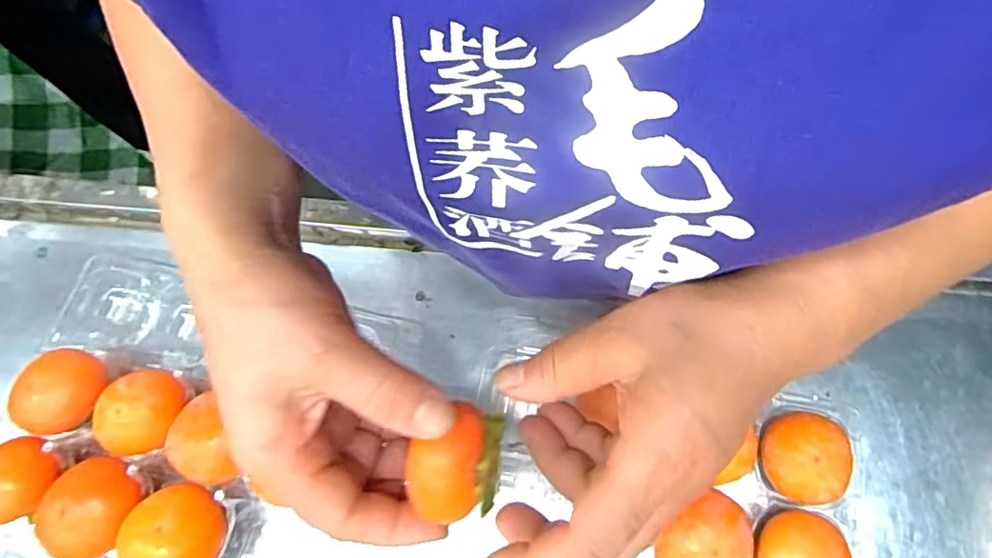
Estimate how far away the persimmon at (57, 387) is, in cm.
36.9
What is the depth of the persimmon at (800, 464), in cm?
33.7
